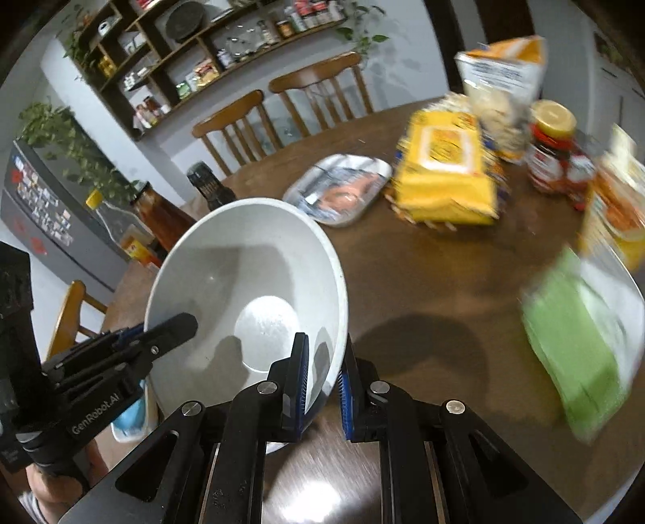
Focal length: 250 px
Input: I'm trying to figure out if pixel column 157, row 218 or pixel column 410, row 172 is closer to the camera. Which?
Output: pixel column 410, row 172
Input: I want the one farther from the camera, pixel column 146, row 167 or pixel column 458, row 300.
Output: pixel column 146, row 167
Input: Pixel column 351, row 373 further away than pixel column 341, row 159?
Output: nope
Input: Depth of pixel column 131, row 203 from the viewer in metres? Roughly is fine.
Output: 0.29
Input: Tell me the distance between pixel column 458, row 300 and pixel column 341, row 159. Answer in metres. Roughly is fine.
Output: 0.30
